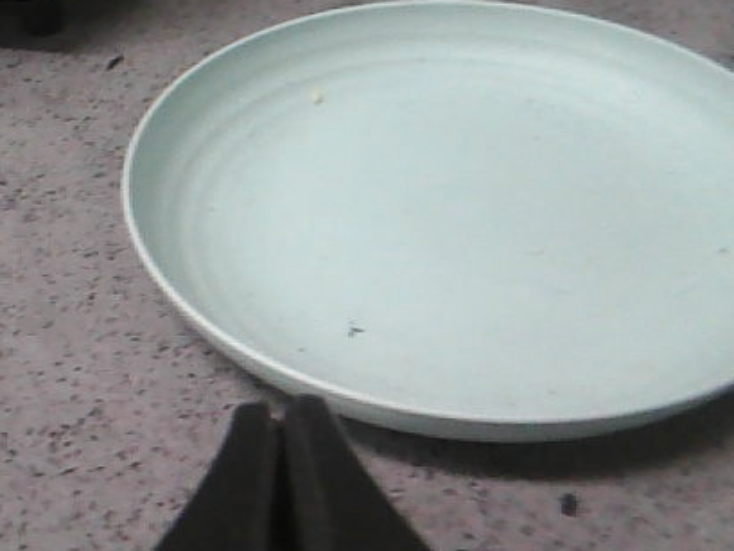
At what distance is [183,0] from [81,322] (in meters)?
0.21

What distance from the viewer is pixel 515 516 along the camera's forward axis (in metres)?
0.20

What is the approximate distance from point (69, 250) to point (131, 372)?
56 mm

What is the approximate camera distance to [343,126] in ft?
1.02

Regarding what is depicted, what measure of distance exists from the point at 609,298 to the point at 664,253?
0.090 ft

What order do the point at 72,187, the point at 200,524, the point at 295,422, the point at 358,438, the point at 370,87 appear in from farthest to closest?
the point at 370,87 > the point at 72,187 > the point at 358,438 > the point at 295,422 > the point at 200,524

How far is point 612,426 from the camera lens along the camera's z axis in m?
0.20

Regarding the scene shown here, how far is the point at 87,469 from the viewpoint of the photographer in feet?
0.67

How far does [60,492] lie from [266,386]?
5.6cm

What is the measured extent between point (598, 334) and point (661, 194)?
0.07m

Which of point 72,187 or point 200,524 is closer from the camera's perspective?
point 200,524

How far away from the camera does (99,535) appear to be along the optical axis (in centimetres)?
19.3

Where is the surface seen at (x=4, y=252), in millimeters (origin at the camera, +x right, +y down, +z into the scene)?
(-111, -7, 261)

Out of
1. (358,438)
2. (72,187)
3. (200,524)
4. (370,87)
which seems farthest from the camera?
(370,87)

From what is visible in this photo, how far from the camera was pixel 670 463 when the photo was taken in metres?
0.21

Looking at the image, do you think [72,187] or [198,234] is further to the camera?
[72,187]

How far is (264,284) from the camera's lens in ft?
0.82

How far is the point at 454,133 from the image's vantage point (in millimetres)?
309

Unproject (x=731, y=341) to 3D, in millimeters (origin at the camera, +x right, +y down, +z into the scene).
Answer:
(91, 16, 231)

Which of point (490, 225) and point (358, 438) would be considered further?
point (490, 225)

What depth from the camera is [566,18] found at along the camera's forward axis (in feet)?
1.07

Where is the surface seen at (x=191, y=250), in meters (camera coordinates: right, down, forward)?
(-0.052, -0.007, 0.255)

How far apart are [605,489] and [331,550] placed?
14.3cm
